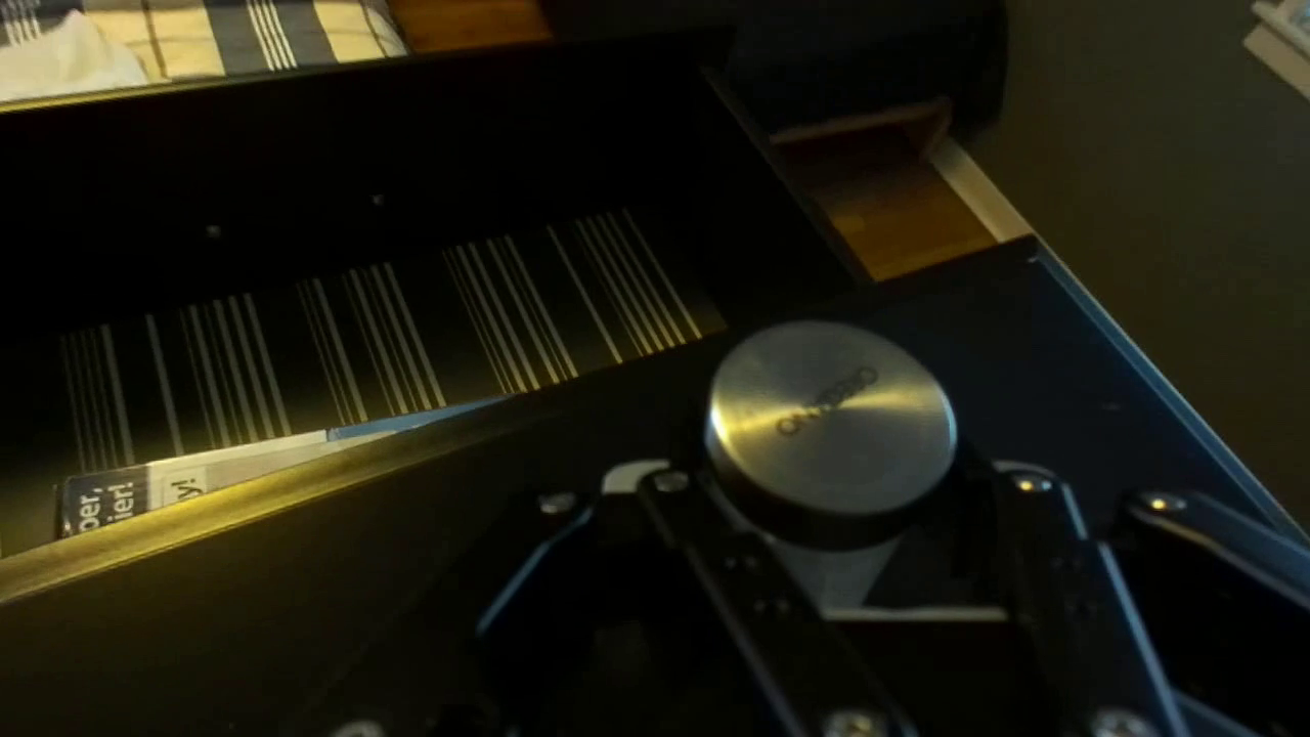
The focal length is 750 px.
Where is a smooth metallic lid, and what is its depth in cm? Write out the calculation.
Location: (830, 426)
Edges: (710, 402), (955, 435)
Size in pixels = √((955 - 710)² + (435 - 402)²) = 247 px
Physical size ≈ 4.4 cm
Distance from the camera = focal length · physical size / size in pixels = 750 · 4.4 / 247 = 13.4 cm
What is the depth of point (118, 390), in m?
0.444
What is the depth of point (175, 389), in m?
0.451
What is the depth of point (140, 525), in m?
0.228
